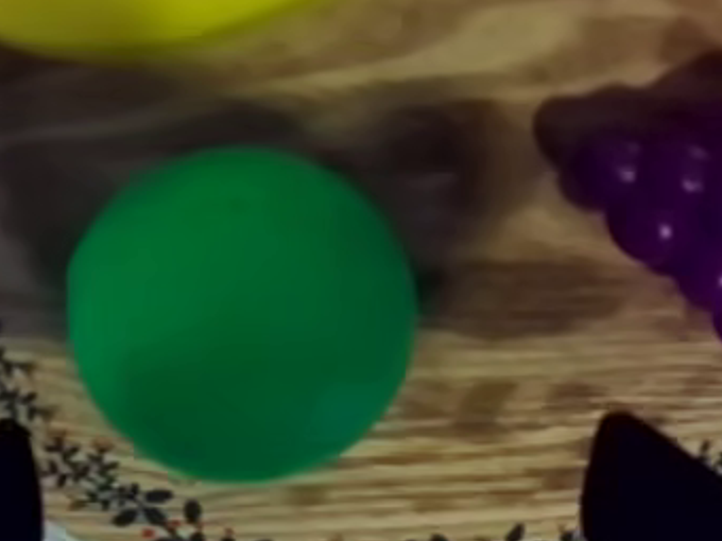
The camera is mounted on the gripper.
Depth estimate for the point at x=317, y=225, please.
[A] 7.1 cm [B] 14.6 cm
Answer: [B] 14.6 cm
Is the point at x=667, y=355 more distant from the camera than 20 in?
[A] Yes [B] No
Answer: [B] No
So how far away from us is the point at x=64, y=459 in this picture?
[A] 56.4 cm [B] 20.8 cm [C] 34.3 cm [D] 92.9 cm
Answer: [B] 20.8 cm
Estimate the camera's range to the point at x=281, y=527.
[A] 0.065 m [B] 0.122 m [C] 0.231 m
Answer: [C] 0.231 m
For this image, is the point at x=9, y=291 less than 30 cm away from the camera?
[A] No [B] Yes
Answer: [B] Yes
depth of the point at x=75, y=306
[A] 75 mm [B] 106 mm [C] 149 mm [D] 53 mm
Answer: [C] 149 mm
